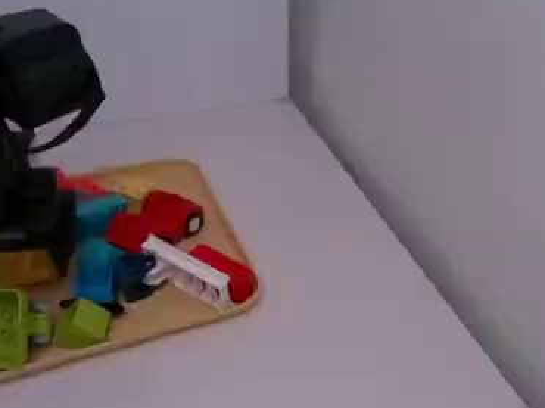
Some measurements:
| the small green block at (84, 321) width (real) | 0.039 m. |
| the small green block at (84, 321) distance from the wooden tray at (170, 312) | 0.076 m. |
